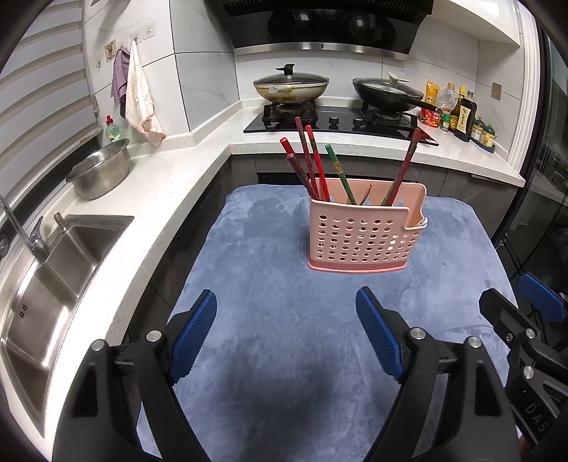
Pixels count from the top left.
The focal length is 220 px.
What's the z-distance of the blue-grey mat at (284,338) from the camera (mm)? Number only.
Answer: 292
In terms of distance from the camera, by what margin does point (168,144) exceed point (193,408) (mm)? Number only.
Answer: 474
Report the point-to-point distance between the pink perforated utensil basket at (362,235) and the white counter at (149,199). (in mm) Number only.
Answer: 489
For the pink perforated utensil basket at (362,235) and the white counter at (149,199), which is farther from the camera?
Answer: white counter
